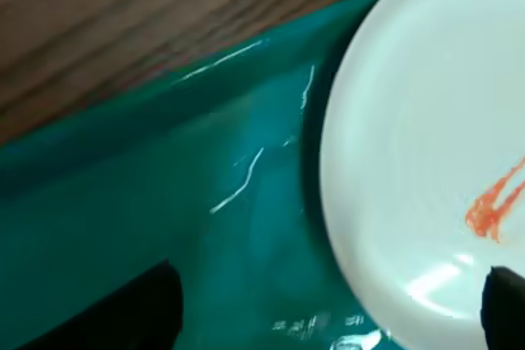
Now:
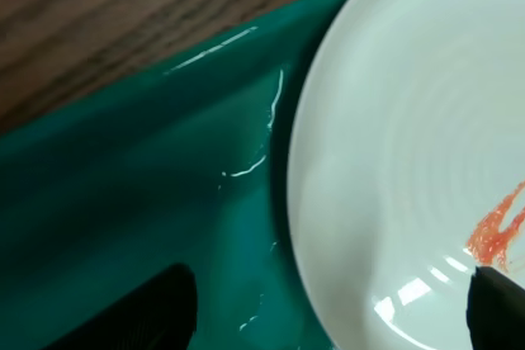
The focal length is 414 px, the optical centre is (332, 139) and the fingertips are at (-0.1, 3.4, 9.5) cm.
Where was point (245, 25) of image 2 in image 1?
[286, 25]
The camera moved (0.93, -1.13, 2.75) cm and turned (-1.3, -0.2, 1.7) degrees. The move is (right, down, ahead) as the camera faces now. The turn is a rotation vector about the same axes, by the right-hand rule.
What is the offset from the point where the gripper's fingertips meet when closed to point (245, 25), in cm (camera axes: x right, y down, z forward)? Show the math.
Same point in image 1: (286, 25)
Lens distortion: small
Without the rotation = (286, 25) rotated by (1.3, 0.2, -1.7) degrees = (284, 16)
Parallax in x = 284 − 245 = 39 px
Pixels from centre = 284 − 332 = -48 px
Depth = (focal length × move right − pixels from centre × move ahead) ÷ parallax = (414 × 0.93 − (-48) × 2.75) ÷ 39 = (385.02 − (-132)) ÷ 39 = 517.02 ÷ 39 = 13.3 cm
Right of the camera = (x − centre x) × depth ÷ focal length = (245 − 332) × 13.3 ÷ 414 = -2.8 cm
Down from the camera = (y − centre y) × depth ÷ focal length = (25 − 139) × 13.3 ÷ 414 = -3.7 cm
Offset = (right, down, depth) − fingertips = (-2.8, -3.7, 13.3) − (-0.1, 3.4, 9.5) = (-2.7, -7.1, 3.8) cm
Between the fingers? no
